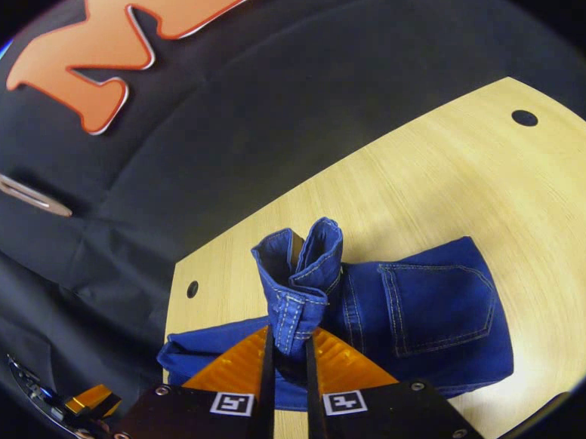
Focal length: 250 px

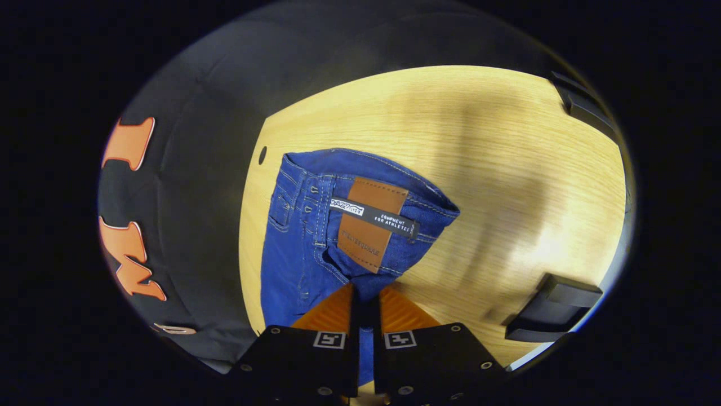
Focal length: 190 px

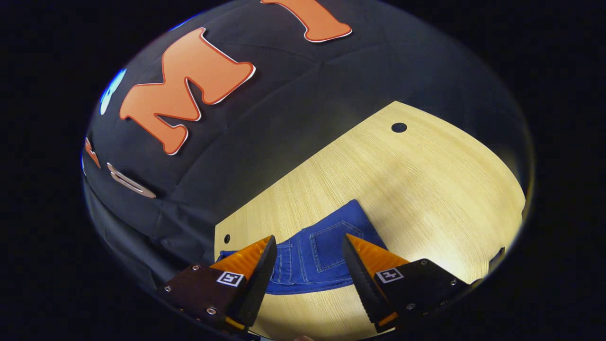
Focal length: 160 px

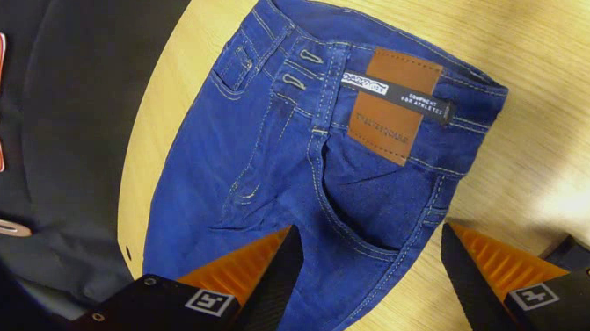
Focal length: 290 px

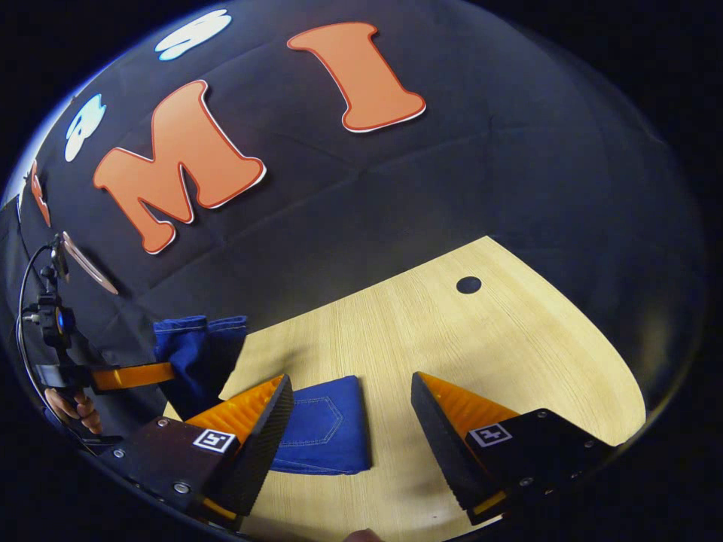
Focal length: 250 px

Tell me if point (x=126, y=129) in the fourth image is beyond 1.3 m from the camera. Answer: no
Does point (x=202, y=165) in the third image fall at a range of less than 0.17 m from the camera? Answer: no
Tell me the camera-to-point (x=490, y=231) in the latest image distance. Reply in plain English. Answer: Looks like 0.573 m.
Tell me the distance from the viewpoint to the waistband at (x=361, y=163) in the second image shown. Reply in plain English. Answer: The depth is 0.168 m.
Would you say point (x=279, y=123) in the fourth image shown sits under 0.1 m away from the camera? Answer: no
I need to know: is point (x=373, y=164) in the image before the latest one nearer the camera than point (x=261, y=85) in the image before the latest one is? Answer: yes
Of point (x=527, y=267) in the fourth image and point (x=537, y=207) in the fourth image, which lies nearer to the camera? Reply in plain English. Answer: I'd say point (x=527, y=267) in the fourth image.
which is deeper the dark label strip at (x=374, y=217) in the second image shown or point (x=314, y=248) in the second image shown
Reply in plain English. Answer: I think point (x=314, y=248) in the second image shown.
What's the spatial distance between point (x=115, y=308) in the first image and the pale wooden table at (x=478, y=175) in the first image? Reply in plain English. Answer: ~1.161 m
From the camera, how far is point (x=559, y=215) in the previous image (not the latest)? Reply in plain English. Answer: 0.099 m.
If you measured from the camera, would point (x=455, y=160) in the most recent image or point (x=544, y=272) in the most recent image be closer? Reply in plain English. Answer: That would be point (x=455, y=160) in the most recent image.
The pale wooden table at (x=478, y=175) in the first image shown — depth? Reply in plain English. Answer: I'd estimate 0.278 m.
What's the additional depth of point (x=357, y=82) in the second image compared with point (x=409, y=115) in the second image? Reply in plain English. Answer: 0.052 m farther.
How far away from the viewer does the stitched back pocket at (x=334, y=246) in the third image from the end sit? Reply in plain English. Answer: The camera is 0.293 m from the stitched back pocket at (x=334, y=246) in the third image from the end.
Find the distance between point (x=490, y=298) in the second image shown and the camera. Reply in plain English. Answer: 0.088 m from the camera.
